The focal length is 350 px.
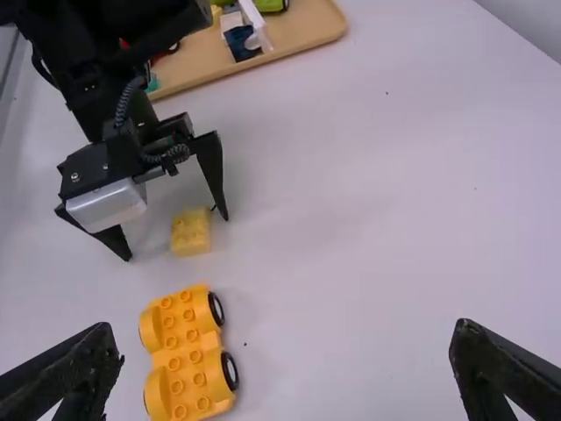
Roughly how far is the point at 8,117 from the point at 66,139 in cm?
13.0

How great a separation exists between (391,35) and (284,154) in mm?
233

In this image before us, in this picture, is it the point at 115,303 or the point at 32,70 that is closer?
the point at 115,303

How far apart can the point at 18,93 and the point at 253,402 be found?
0.56 m

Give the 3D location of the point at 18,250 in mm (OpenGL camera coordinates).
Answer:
(-272, -37, -352)

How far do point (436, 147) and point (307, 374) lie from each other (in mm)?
242

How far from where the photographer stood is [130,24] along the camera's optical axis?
227 mm

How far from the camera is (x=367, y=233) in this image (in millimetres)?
299

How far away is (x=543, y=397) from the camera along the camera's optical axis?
62 millimetres

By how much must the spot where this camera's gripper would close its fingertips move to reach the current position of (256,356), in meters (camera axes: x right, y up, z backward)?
(-0.020, -0.073, -0.165)

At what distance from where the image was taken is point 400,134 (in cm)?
35.2

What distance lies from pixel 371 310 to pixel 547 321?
12.1 cm

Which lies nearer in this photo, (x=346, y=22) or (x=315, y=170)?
(x=315, y=170)

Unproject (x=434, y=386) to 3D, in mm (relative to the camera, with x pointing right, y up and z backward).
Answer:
(104, -116, -231)

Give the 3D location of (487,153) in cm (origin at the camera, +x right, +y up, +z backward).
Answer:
(19.5, 5.8, -32.3)

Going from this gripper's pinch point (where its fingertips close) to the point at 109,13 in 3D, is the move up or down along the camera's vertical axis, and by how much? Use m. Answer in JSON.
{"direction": "up", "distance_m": 0.166}

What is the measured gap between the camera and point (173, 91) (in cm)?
44.1

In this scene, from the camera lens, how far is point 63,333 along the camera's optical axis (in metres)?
0.29

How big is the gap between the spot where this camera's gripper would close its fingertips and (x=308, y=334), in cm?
17.8

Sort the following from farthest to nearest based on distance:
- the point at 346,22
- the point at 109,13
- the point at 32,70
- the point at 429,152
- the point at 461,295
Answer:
1. the point at 32,70
2. the point at 346,22
3. the point at 429,152
4. the point at 461,295
5. the point at 109,13

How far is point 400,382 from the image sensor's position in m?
0.24

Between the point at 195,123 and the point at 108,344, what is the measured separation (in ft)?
1.17

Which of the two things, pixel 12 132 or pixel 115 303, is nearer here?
pixel 115 303

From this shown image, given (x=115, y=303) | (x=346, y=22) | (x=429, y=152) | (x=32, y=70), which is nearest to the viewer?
(x=115, y=303)

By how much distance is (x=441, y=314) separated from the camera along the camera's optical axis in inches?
10.03

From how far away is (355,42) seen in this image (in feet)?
1.46

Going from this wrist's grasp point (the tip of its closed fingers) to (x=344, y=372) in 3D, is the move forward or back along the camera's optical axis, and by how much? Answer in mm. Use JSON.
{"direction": "forward", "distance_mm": 150}
